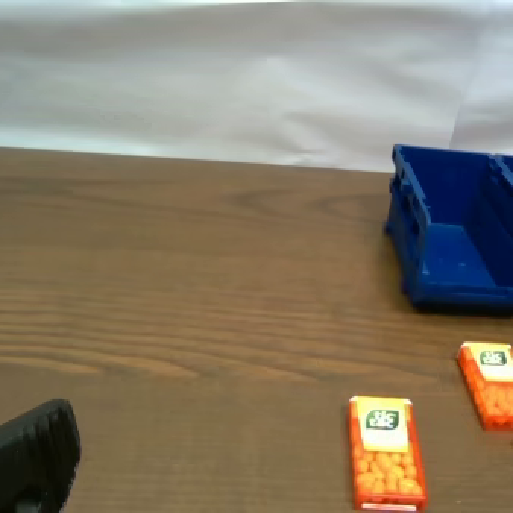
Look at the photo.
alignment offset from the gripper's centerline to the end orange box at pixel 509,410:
5 in to the right; 6 in down.
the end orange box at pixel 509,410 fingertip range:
10 in.
